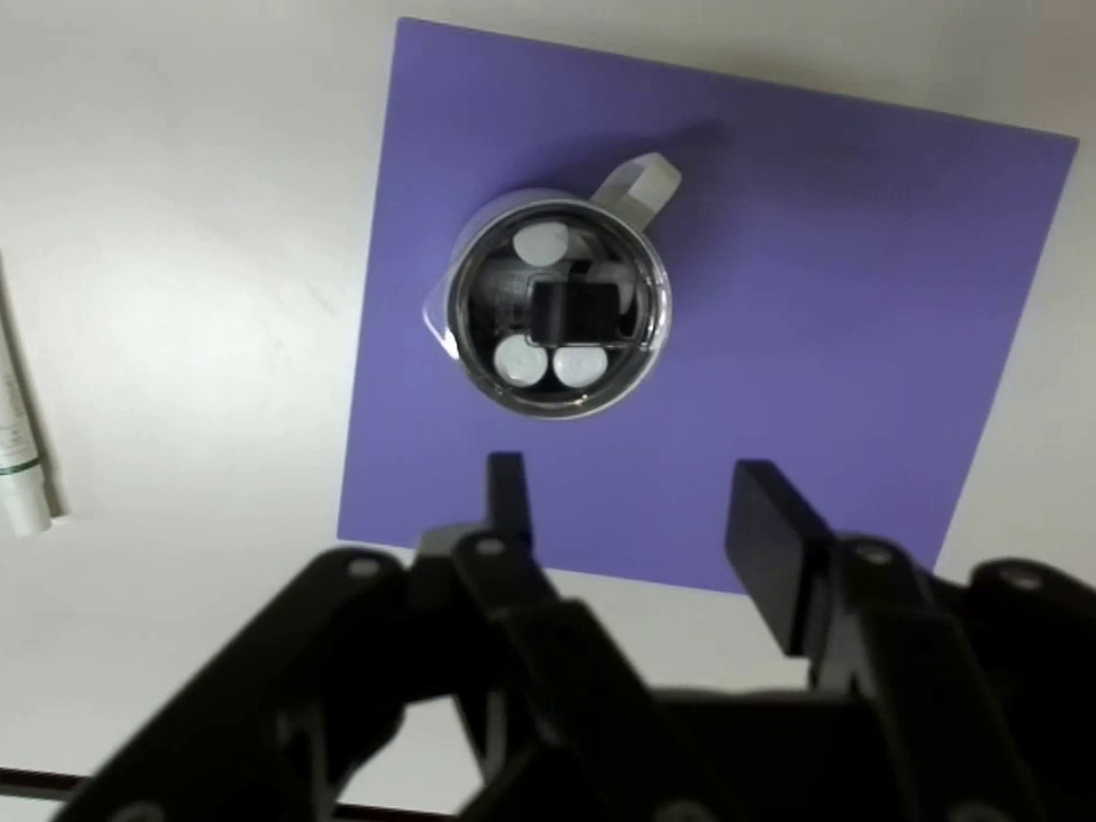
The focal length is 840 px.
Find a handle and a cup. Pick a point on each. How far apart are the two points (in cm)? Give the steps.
Handle: pixel (642, 184), depth ≈ 31.9 cm
Cup: pixel (474, 317), depth ≈ 32.2 cm
Difference across the image ≈ 8.2 cm
Depth difference = 32.2 - 31.9 = 0.3 cm
Straight-line distance = √(difference across the image² + depth difference²) = √(8.2² + 0.3²) = 8.2 cm
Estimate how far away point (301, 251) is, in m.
0.405
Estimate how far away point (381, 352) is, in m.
0.420
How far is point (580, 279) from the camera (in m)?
0.325
